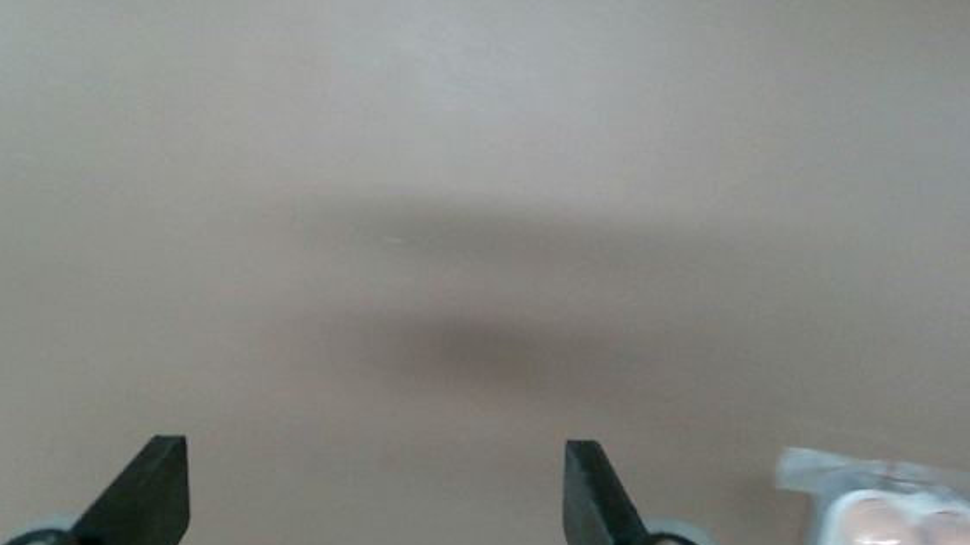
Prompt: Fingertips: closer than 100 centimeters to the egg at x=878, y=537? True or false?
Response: True.

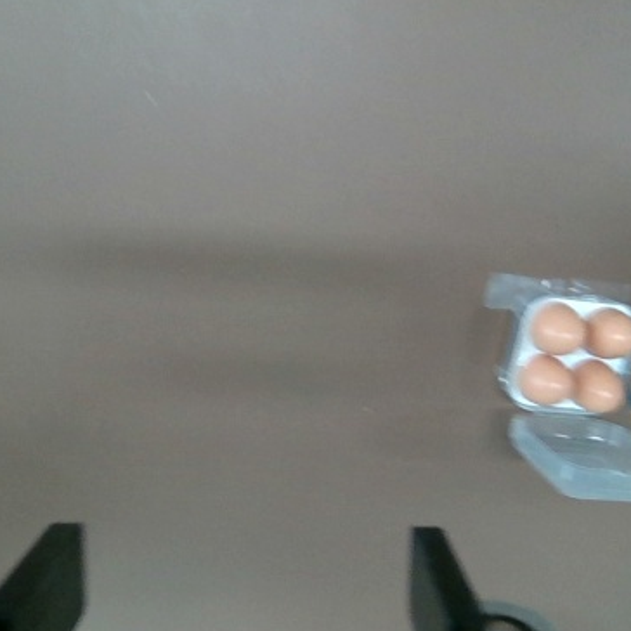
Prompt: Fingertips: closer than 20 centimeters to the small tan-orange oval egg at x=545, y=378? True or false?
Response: False.

